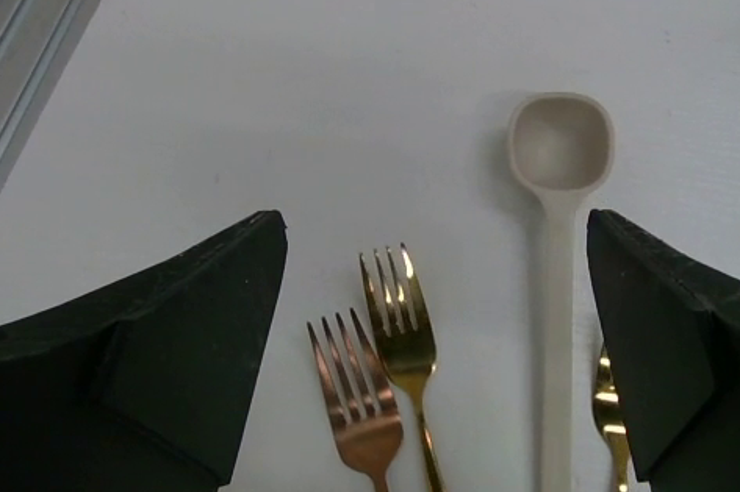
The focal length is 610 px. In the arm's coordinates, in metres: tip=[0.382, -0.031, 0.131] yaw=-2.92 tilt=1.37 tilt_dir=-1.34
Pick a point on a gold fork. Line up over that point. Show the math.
Gold fork: at (365, 420)
Where the gripper would land: (450, 327)
Gap right in the image ≈ -0.033 m
Gap up in the image ≈ -0.037 m
Image right, in the arm's axes = (cos(yaw), sin(yaw)) = (cos(-2.92), sin(-2.92)) = (-0.976, -0.220)
Image up, in the arm's axes = (-sin(yaw), cos(yaw)) = (0.220, -0.976)
Move = gap right × image right + gap up × image up = -0.033 × (-0.976, -0.220) + (-0.037) × (0.220, -0.976) = (0.024, 0.043) m
Target = tip + move = (0.382, -0.031) + (0.024, 0.043) = (0.406, 0.012) m
Length of the move = √(0.024² + 0.043²) = 0.049 m
Lined up before moving (within 0.02 m)? 0.049 ≥ 0.02, so no
